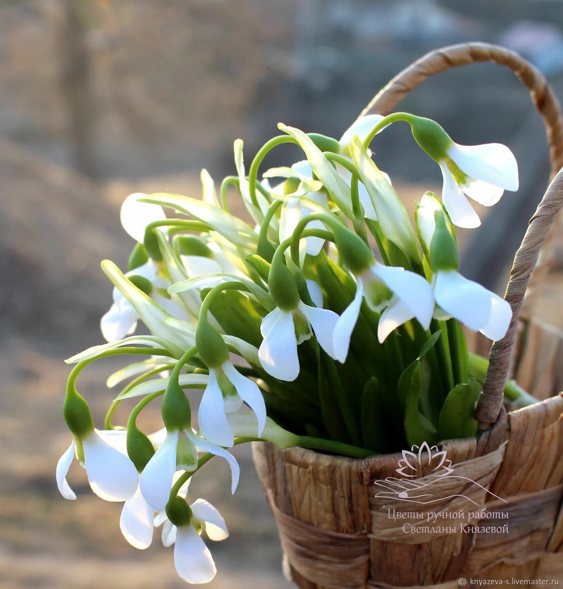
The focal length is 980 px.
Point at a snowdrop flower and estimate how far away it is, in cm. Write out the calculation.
Location: (453, 282)
Edge pixels: (419, 204), (492, 339)
Span in pixels = sqrt((492 - 419)^2 + (339 - 204)^2) = 153 px
True span ≈ 4.1 cm
Distance = focal length * true span / span in pixels = 980 * 4.1 / 153 = 26.3 cm
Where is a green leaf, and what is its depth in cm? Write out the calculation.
Location: (385, 203)
Edge pixels: (352, 141), (418, 264)
Span in pixels = sqrt((418 - 352)^2 + (264 - 141)^2) = 140 px
True span ≈ 4.2 cm
Distance = focal length * true span / span in pixels = 980 * 4.2 / 140 = 29.4 cm
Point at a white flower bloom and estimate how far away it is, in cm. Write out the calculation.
Location: (391, 303)
Edge pixels: (333, 336), (426, 281)
Span in pixels = sqrt((426 - 333)^2 + (336 - 281)^2) = 108 px
True span ≈ 2.9 cm
Distance = focal length * true span / span in pixels = 980 * 2.9 / 108 = 26.3 cm
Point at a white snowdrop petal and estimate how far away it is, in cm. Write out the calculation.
Location: (347, 324)
Edge pixels: (336, 359), (360, 278)
Span in pixels = sqrt((360 - 336)^2 + (359 - 278)^2) = 84 px
True span ≈ 2.2 cm
Distance = focal length * true span / span in pixels = 980 * 2.2 / 84 = 25.7 cm
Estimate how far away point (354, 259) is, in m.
0.266
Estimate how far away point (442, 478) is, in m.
0.299
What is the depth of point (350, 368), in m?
0.318
